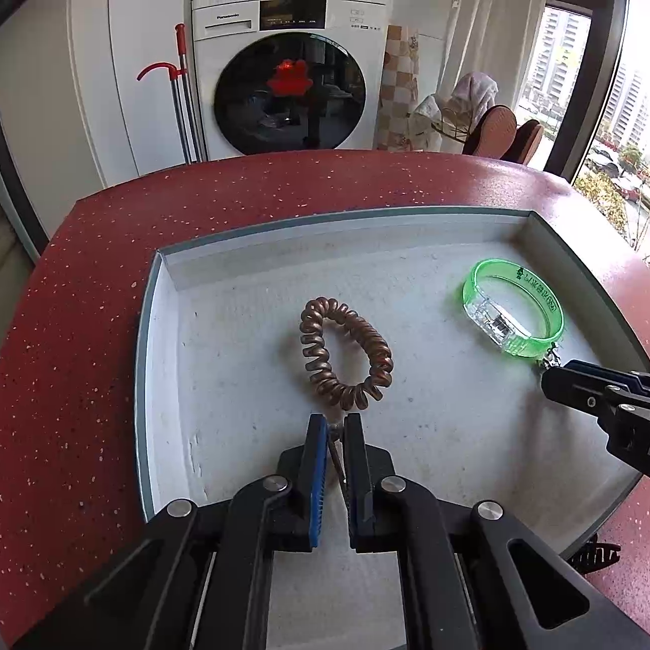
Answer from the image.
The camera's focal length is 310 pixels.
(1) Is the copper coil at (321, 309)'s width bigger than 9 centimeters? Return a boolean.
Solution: false
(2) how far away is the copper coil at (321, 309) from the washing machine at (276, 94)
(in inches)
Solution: 38.2 inches
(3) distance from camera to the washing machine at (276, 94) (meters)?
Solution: 0.723 meters
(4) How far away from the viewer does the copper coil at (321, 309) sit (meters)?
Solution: 0.152 meters
